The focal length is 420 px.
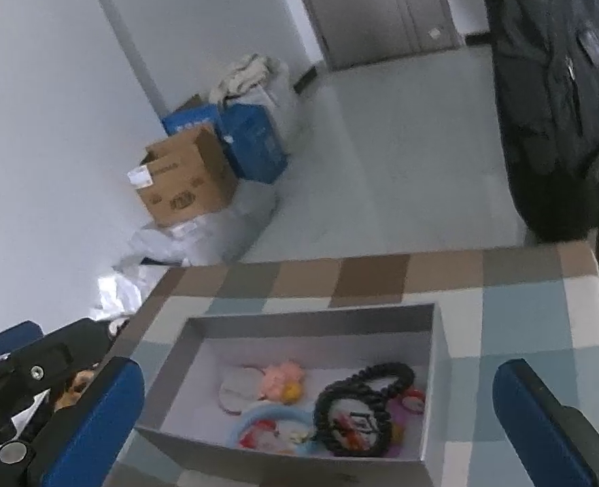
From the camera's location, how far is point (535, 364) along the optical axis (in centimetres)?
22.6

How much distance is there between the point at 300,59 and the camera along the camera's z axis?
7.831ft

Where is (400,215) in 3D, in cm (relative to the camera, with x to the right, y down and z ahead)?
(27.5, -7.5, 112.4)

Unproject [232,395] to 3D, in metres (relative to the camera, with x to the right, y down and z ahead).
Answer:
(-0.052, 0.115, 0.300)

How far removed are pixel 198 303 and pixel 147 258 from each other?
94.0cm

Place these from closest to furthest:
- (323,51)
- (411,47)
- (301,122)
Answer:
1. (301,122)
2. (411,47)
3. (323,51)

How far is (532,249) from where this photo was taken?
11.74 inches

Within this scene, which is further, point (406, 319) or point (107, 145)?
point (107, 145)

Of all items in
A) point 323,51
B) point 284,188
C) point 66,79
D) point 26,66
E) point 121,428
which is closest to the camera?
point 121,428

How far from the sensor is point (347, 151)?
153.8 centimetres

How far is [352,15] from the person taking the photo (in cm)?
222.5

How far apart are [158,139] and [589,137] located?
1.332 m

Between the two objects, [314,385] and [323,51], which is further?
[323,51]

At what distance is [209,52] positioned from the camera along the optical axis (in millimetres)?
1660

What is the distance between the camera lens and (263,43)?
6.665 feet

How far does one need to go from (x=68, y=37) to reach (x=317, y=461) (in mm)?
1340

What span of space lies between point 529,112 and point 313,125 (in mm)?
1562

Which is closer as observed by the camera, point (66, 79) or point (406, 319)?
point (406, 319)

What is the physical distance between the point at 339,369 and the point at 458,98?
5.221 feet

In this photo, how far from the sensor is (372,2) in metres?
2.124

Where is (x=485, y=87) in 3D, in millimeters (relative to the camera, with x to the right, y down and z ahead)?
(796, -674, 1590)

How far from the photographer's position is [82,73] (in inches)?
43.10

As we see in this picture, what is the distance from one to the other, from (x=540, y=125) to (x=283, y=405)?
14.51 inches
